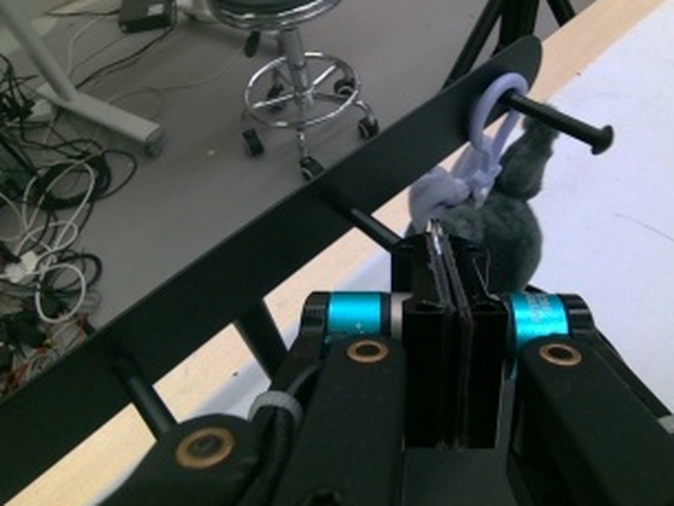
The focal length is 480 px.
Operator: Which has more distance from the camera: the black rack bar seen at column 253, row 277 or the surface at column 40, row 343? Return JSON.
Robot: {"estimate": "surface at column 40, row 343"}
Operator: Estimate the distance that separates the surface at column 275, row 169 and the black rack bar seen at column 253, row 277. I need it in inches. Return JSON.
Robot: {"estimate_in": 49.7}
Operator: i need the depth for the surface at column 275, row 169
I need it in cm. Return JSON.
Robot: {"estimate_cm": 136.0}
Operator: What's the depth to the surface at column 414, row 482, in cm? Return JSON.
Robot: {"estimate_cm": 25.8}
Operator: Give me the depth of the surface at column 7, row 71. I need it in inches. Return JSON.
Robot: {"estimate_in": 66.0}
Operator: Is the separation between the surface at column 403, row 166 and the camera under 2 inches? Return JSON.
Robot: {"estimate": false}
